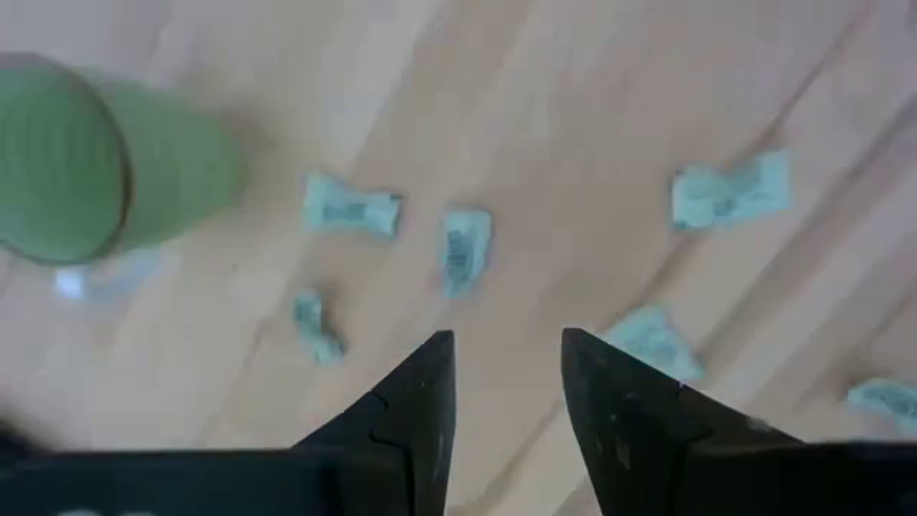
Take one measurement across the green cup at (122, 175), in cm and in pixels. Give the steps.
Physical size ≈ 7.5 cm
Endpoints: (122, 80), (122, 250)
Size in pixels = 250 − 80 = 170 px
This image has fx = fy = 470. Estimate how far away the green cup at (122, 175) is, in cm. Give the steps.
Distance = focal length × physical size ÷ size in pixels = 470 × 7.5 ÷ 170 = 20.7 cm
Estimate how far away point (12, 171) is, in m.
0.21
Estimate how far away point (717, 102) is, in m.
0.25
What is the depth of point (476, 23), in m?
0.25
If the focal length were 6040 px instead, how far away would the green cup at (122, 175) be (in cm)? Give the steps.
Distance = focal length × physical size ÷ size in pixels = 6040 × 7.5 ÷ 170 = 266.5 cm
